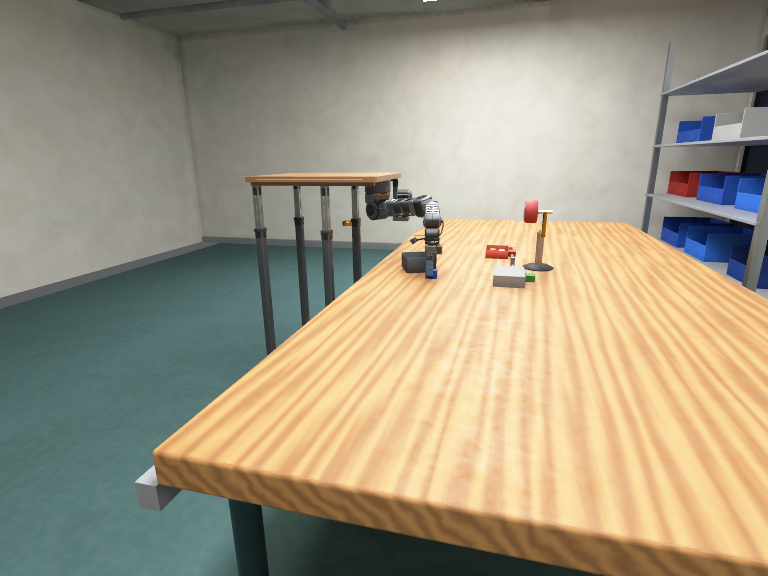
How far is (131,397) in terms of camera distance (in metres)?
2.67

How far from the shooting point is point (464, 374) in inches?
43.68

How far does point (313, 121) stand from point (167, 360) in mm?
4745

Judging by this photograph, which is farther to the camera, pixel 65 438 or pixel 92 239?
pixel 92 239

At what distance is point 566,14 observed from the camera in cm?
554.5

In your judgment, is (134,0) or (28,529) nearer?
(28,529)

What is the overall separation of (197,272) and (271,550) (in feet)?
15.24

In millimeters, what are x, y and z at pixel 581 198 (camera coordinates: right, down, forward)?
(2723, -1234, 6080)

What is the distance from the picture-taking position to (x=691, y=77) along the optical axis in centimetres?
539.4

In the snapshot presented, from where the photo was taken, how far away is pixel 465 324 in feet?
4.73

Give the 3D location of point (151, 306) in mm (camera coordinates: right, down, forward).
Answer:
(-2289, 182, 4341)

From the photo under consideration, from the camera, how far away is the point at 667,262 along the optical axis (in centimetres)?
223.6

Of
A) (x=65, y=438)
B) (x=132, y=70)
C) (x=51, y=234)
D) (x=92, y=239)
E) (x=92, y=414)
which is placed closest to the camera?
(x=65, y=438)

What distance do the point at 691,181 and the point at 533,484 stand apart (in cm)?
516.1

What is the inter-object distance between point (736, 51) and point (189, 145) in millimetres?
7726

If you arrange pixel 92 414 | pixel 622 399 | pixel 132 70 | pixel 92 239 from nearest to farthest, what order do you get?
pixel 622 399, pixel 92 414, pixel 92 239, pixel 132 70

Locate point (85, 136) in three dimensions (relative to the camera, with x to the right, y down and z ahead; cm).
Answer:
(-374.5, -190.1, 553.2)

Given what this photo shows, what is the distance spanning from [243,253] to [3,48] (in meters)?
3.44

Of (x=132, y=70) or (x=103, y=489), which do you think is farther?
(x=132, y=70)

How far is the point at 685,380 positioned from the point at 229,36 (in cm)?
761.1

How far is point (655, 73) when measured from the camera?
17.965 ft

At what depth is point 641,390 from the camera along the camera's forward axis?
40.25 inches

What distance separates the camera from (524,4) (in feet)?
18.47
